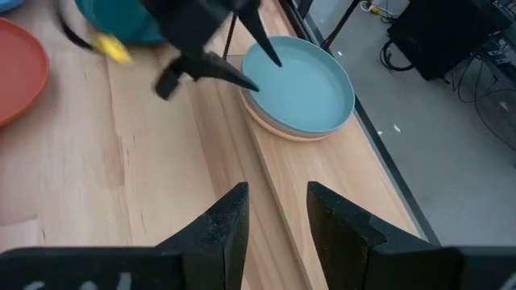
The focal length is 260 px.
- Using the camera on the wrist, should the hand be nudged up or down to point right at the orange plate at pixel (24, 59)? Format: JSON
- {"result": "up"}
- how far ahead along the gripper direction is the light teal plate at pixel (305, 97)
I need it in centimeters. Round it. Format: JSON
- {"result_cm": 34}
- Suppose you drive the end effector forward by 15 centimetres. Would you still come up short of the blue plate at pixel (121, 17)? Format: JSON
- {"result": true}
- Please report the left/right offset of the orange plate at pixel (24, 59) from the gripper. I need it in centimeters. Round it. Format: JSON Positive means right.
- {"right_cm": -34}
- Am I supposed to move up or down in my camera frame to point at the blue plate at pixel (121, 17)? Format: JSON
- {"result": "up"}
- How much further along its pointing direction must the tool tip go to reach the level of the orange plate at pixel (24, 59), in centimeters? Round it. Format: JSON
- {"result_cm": 29}
